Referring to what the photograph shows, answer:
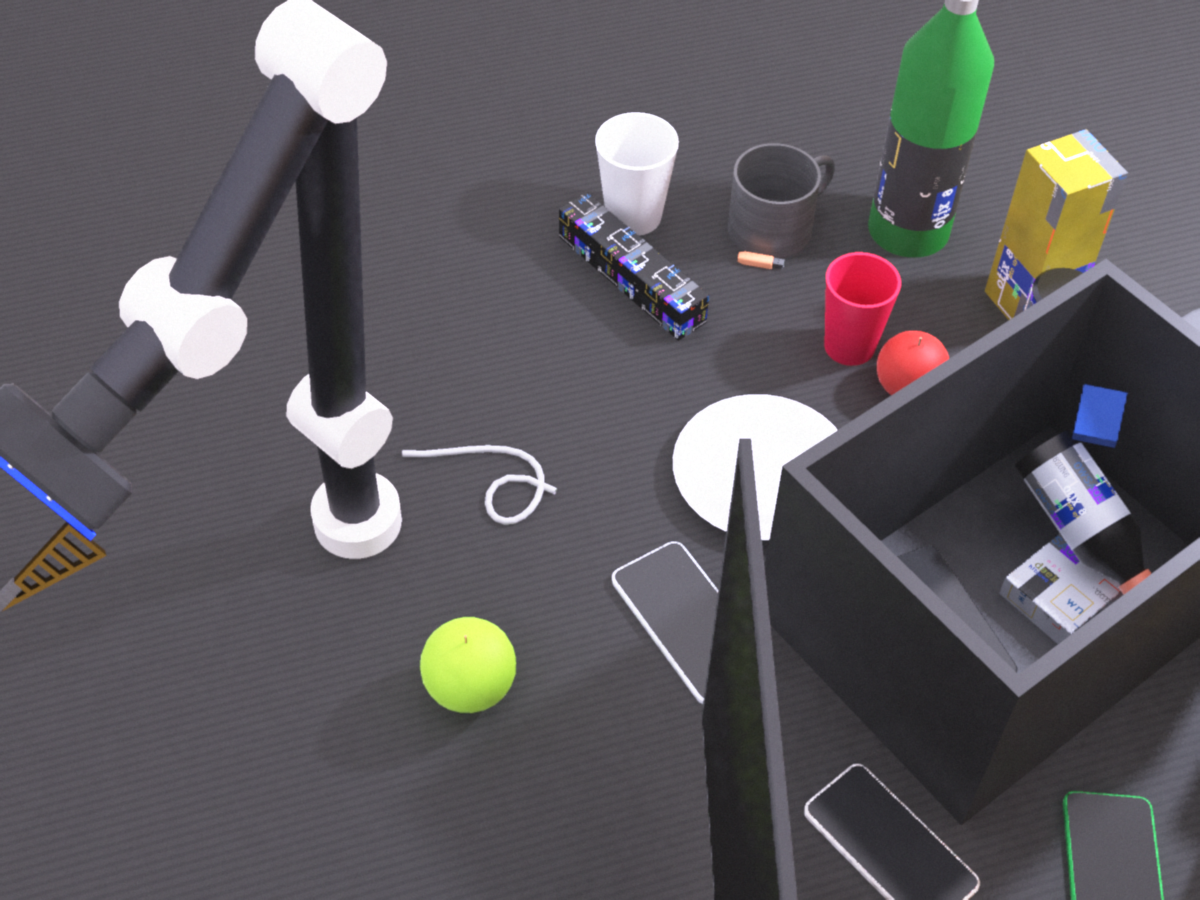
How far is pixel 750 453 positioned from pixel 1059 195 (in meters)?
0.66

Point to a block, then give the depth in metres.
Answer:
(1099, 416), 1.460 metres

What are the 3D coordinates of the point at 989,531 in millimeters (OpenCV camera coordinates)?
(364, 76, 1557)

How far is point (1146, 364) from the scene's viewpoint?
147.6cm

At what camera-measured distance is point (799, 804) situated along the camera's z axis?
4.563 feet

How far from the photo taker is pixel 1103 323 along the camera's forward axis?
1.50 metres

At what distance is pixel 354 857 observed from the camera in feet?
4.45

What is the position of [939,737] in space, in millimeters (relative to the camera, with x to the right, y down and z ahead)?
(272, 230, 1337)

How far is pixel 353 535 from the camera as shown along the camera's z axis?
150.4cm

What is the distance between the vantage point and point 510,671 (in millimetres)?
1407

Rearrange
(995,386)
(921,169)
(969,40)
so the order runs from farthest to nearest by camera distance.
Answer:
(921,169)
(969,40)
(995,386)

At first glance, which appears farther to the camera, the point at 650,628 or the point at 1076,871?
the point at 650,628

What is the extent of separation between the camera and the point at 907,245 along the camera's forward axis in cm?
175.9

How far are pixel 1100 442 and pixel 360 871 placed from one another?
0.73 metres

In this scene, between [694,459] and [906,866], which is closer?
[906,866]

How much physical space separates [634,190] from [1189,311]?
1.935 feet

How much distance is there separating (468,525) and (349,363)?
0.865 ft

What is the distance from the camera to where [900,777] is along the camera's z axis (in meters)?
1.41
